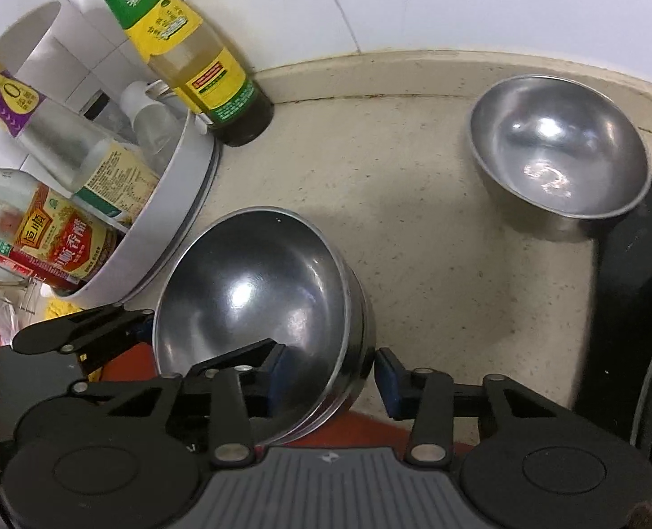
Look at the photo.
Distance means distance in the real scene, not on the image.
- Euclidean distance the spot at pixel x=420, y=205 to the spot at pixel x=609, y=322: 14 cm
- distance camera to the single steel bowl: 16 cm
